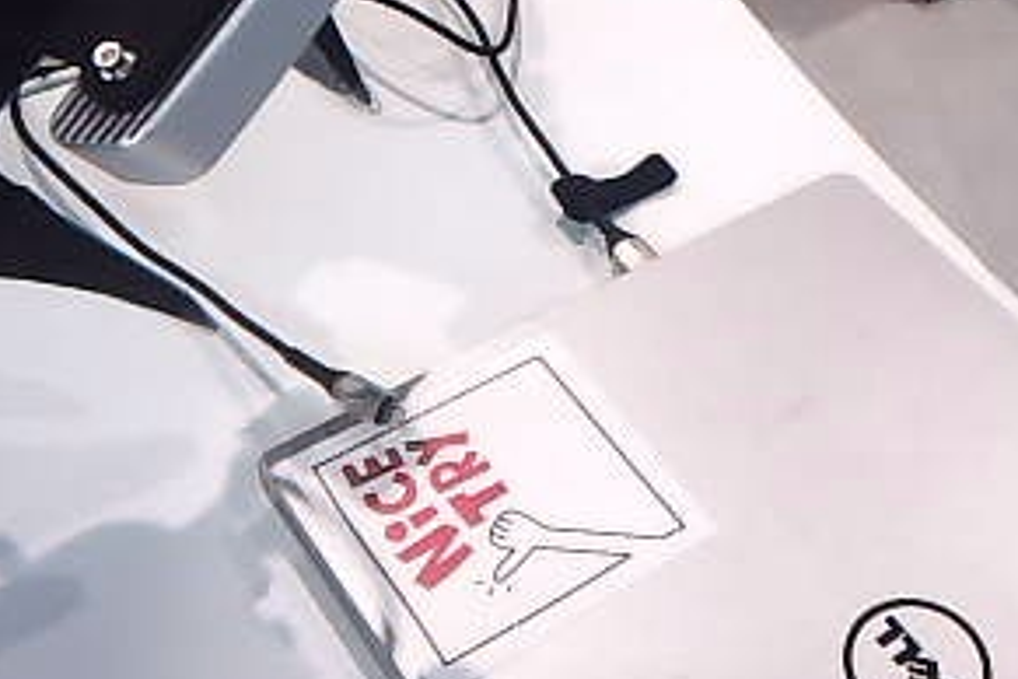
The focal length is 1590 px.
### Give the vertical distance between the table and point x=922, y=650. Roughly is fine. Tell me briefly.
It's 19 millimeters up.

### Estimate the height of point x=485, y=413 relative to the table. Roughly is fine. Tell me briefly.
It's 19 millimeters up.

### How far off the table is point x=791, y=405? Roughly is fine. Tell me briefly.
It's 20 millimeters up.

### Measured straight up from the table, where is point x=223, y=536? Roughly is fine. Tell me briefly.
Its height is 0 millimeters.

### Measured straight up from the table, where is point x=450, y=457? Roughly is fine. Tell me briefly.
Its height is 18 millimeters.

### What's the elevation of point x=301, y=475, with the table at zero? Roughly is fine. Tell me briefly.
Its height is 17 millimeters.

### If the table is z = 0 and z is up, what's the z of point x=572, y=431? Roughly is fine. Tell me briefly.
It's 18 millimeters up.

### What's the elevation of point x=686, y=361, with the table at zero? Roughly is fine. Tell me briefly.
Its height is 20 millimeters.

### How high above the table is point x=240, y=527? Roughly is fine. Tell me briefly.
Its height is 0 millimeters.

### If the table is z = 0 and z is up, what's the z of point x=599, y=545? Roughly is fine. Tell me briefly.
Its height is 18 millimeters.

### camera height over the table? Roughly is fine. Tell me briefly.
The camera is at 401 millimeters.

